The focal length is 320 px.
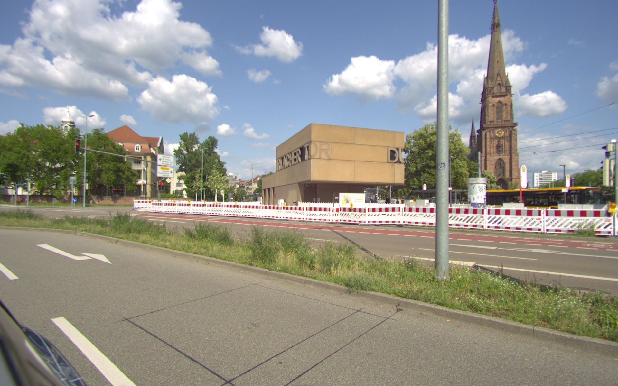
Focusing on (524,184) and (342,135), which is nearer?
(524,184)

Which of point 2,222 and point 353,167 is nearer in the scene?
point 2,222

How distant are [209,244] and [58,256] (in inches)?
146

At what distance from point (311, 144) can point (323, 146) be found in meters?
1.03

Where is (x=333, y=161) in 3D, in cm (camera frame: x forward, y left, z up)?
(2720, -247, 253)

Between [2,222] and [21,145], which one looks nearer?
[2,222]

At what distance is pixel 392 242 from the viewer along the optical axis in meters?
11.4

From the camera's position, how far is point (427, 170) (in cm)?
7549

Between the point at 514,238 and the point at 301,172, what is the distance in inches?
753

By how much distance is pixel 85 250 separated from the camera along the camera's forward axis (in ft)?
29.9

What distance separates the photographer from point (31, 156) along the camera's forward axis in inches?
2922

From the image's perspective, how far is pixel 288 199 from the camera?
32892 mm

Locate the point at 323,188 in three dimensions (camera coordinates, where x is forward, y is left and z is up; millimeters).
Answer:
(30562, -1790, 327)

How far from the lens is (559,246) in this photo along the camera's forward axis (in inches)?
398

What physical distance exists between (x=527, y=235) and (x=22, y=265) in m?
16.6

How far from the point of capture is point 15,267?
690 cm

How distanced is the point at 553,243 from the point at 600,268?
4.56 meters

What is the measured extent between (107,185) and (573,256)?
90281 mm

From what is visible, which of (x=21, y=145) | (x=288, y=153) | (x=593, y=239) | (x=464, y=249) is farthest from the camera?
(x=21, y=145)

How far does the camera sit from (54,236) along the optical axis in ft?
40.2

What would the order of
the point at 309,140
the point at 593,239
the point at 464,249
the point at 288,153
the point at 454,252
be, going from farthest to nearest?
the point at 288,153 → the point at 309,140 → the point at 593,239 → the point at 464,249 → the point at 454,252

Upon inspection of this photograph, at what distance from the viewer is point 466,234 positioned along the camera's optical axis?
44.9 ft

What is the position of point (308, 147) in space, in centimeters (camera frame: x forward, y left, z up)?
(2788, -33, 373)
